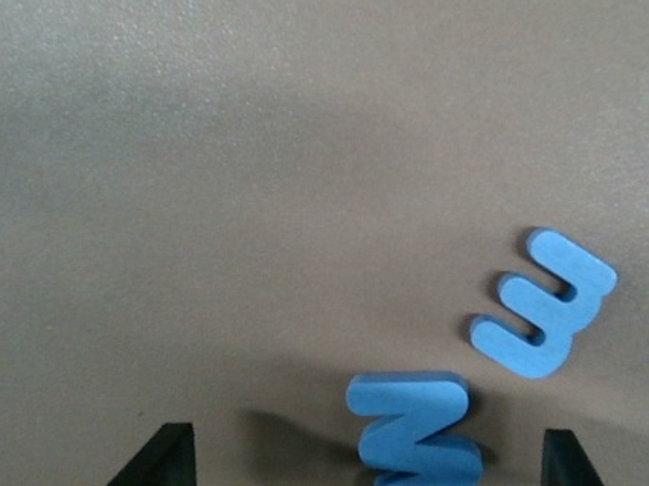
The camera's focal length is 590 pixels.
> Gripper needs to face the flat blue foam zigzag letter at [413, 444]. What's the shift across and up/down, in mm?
Slide 12 mm right and 7 mm up.
